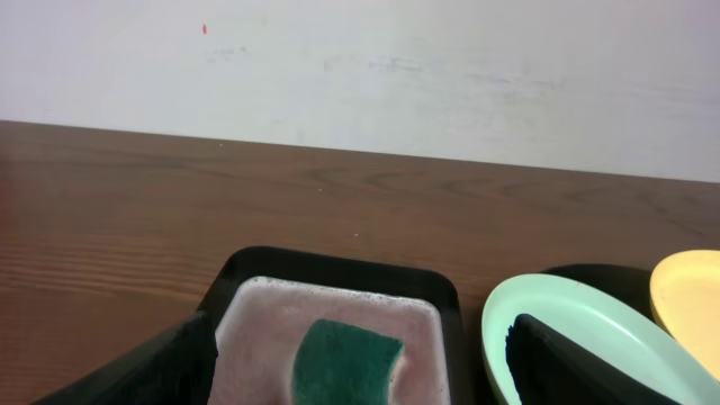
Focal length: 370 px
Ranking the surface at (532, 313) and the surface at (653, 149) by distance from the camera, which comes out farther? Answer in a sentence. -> Between the surface at (532, 313) and the surface at (653, 149), the greater distance from the camera belongs to the surface at (653, 149).
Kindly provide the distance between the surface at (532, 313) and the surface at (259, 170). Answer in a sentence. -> The surface at (532, 313) and the surface at (259, 170) are 0.384 m apart.
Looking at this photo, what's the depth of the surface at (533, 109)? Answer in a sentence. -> Looking through the camera, the surface at (533, 109) is about 0.583 m away.
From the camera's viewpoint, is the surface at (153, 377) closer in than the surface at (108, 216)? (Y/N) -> Y.
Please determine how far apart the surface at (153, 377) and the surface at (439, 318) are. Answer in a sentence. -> Going straight from the surface at (153, 377) to the surface at (439, 318) covers 0.266 m.
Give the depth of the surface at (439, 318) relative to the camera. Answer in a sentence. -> The surface at (439, 318) lies at roughly 0.304 m from the camera.
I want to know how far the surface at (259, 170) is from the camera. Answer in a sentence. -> Looking through the camera, the surface at (259, 170) is about 0.517 m away.
